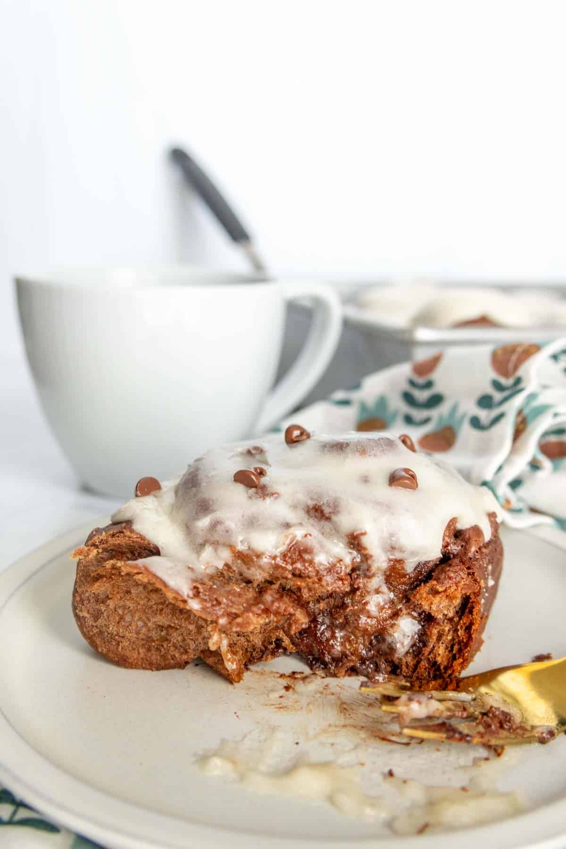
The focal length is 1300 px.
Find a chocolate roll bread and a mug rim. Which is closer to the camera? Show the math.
Chocolate roll bread: pixel (297, 561), depth: about 31.3 cm
Mug rim: pixel (141, 278), depth: about 47.8 cm
Compare the depths: 31.3 < 47.8
Answer: chocolate roll bread
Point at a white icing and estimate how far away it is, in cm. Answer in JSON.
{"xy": [295, 490], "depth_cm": 31.9}
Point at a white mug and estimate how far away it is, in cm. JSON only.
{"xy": [164, 363], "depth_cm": 42.2}
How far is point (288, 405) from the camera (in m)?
0.48
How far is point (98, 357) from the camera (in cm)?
41.6
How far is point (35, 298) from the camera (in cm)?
41.7
